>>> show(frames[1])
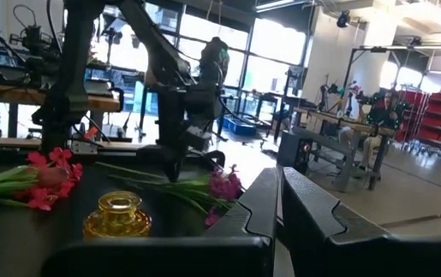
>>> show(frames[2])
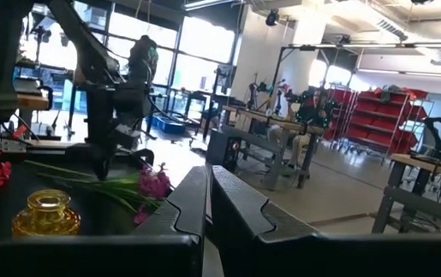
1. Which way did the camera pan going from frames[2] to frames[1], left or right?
left
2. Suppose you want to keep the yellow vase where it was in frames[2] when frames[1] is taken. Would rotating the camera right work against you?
no
